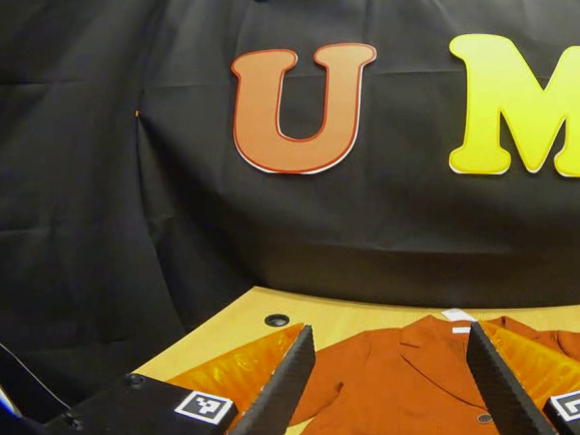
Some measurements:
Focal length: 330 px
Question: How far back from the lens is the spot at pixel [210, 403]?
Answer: 7.8 centimetres.

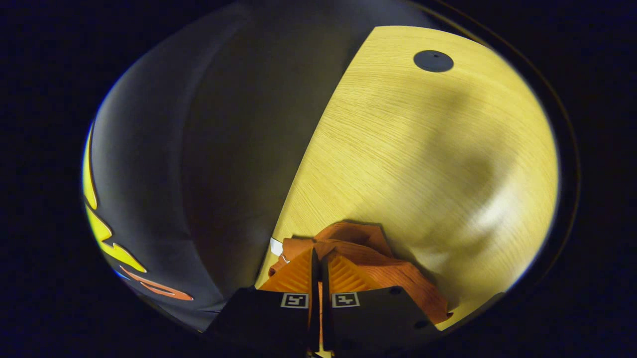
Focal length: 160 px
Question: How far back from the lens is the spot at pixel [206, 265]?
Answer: 25.1 centimetres.

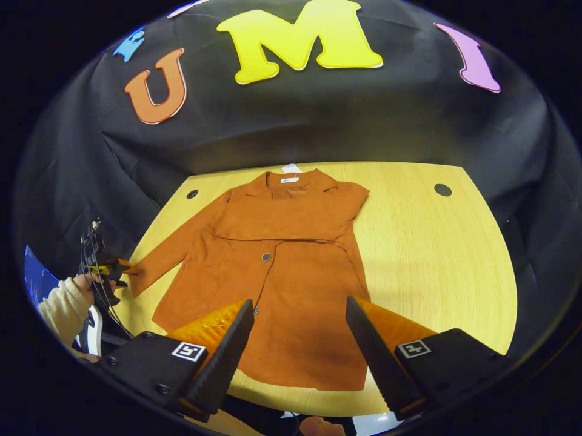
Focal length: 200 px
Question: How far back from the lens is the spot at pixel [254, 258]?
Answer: 41.2 centimetres.

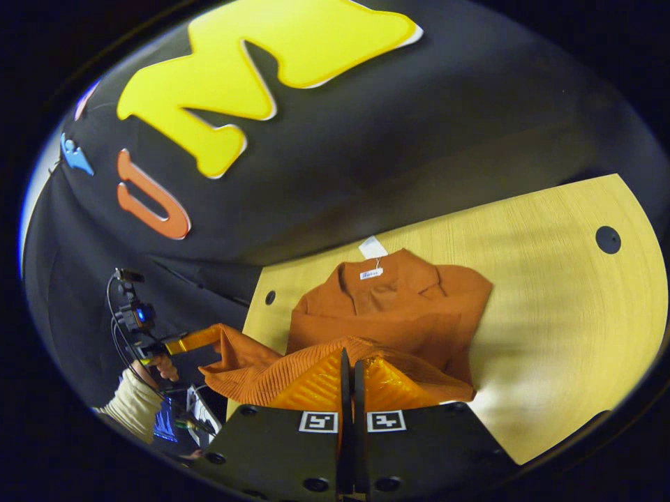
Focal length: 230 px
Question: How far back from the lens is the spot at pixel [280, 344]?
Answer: 54.8 centimetres.

